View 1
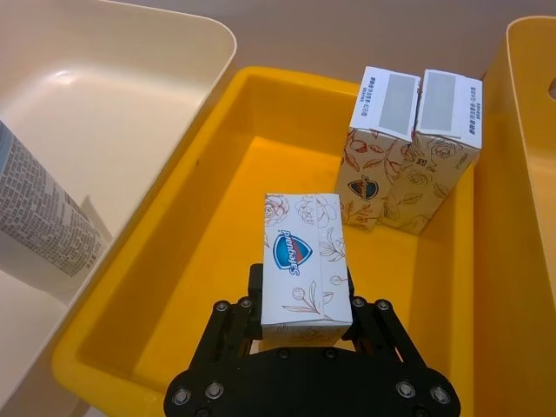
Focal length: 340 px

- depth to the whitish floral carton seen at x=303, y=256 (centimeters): 15
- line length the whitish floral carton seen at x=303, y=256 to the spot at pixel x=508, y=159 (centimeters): 12
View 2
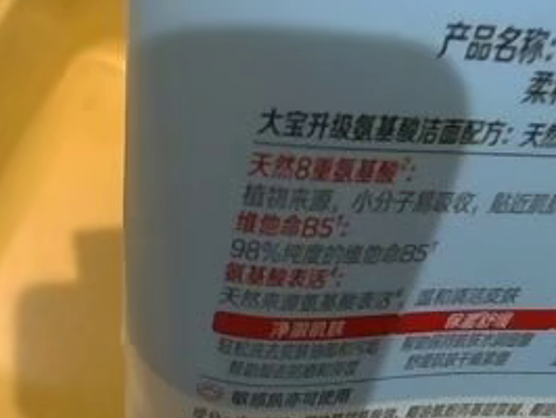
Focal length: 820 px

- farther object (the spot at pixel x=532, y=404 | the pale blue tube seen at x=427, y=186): spot at pixel x=532, y=404
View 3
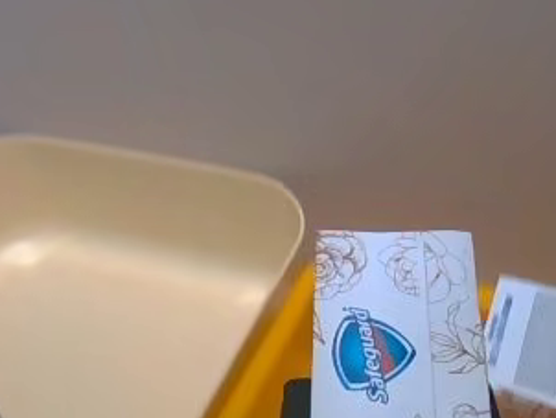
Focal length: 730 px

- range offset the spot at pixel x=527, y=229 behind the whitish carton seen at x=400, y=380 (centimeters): 23
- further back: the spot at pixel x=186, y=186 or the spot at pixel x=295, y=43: spot at pixel x=186, y=186
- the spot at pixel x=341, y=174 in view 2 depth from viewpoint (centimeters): 6
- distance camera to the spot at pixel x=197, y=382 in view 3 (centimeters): 40
